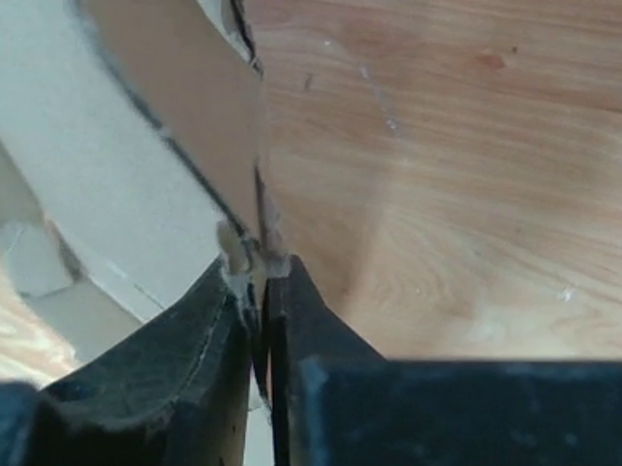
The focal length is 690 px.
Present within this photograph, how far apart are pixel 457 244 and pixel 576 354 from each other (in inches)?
2.14

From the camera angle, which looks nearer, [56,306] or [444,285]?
[444,285]

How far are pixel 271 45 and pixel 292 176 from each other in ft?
0.177

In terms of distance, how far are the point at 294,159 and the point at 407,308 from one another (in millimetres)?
74

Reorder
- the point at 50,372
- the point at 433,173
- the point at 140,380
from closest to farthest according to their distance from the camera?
the point at 140,380 < the point at 433,173 < the point at 50,372

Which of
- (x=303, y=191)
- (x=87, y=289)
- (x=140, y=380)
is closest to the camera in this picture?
(x=140, y=380)

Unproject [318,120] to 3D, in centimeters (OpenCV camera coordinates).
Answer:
(0.3, -4.5, 27.1)

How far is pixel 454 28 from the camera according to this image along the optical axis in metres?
0.242

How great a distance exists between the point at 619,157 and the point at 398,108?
0.078m

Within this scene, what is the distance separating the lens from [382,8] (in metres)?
0.252

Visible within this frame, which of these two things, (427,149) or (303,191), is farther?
(303,191)

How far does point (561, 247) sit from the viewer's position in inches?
9.39

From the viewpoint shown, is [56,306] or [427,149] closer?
[427,149]

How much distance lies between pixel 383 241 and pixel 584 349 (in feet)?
0.260

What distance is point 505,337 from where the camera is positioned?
0.252 meters

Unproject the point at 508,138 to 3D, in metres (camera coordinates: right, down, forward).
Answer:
(0.069, -0.033, 0.240)

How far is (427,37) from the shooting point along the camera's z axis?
0.810ft

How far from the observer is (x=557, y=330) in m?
0.244

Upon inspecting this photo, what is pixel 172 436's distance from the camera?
68mm

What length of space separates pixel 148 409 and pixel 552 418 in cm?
4.5

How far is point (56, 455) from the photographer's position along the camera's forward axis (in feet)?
0.140

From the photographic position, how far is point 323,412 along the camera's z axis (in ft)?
0.113

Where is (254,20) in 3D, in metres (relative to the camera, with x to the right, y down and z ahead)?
(-0.023, -0.088, 0.276)
